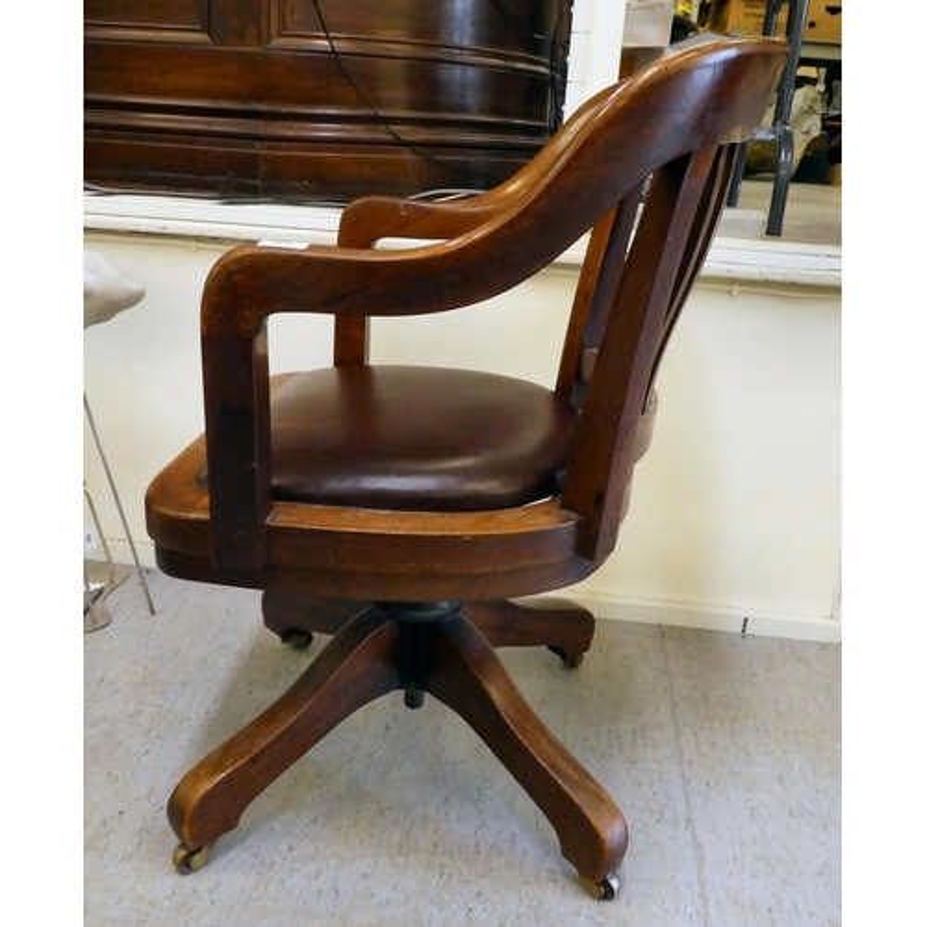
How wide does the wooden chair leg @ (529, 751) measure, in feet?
0.2 feet.
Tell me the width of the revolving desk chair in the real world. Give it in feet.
1.6 feet.
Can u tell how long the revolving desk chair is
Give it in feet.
3.3 feet.
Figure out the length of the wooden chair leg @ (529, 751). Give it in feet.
1.2 feet.
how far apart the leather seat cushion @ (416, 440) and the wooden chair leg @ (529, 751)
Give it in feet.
1.3 feet.
